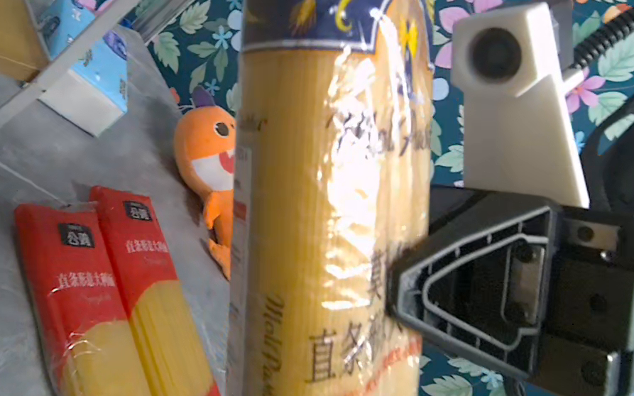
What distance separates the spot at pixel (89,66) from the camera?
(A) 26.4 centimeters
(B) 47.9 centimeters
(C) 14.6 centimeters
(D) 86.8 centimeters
(B)

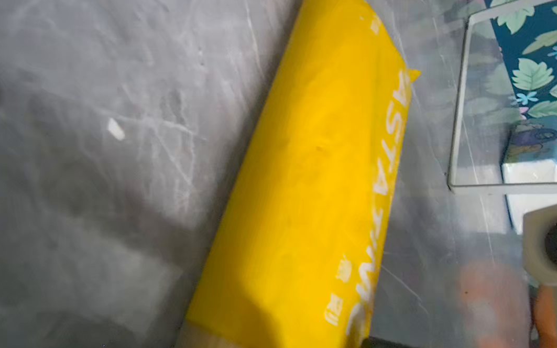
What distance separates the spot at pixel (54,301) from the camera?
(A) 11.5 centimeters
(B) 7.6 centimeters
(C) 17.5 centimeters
(B)

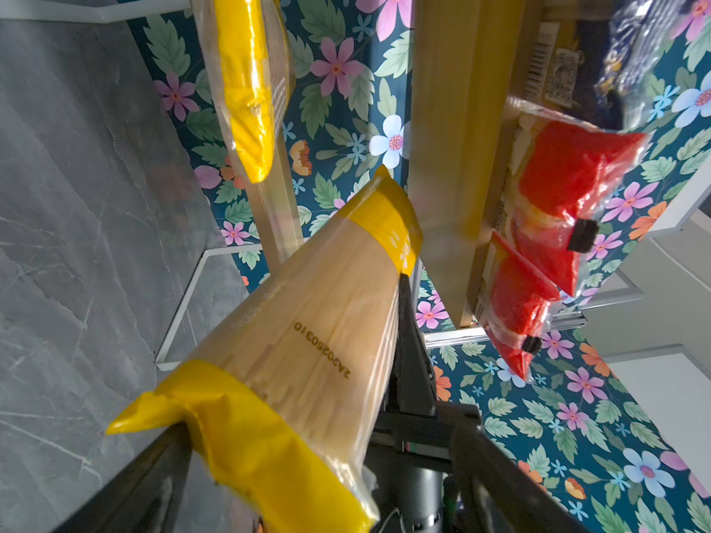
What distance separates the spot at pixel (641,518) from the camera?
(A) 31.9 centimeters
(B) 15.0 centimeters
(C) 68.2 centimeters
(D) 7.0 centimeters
(C)

